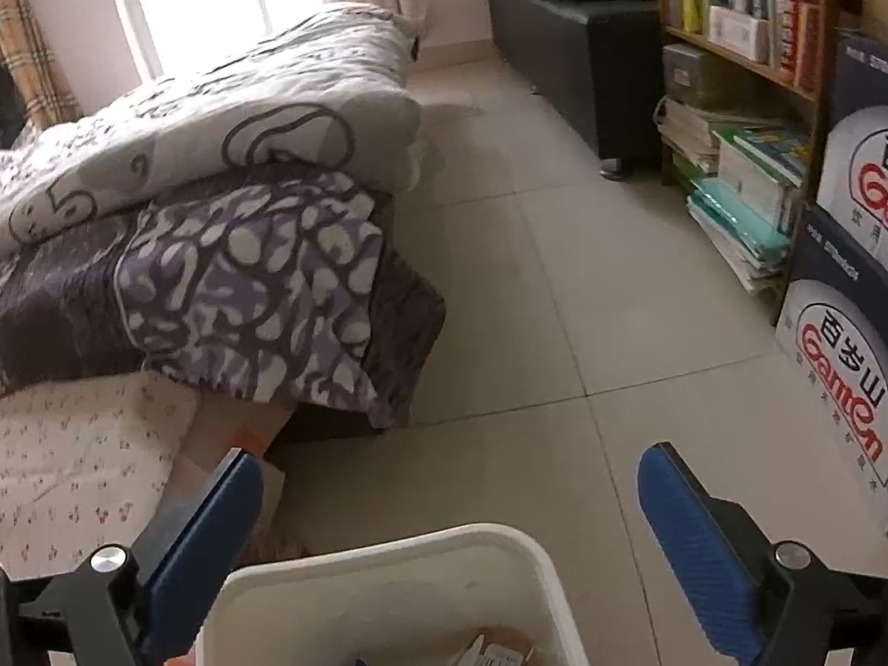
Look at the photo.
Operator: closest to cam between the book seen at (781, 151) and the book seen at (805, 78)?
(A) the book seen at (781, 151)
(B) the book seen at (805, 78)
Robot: (B) the book seen at (805, 78)
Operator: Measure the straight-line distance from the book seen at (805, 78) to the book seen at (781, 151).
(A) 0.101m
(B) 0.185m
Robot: (B) 0.185m
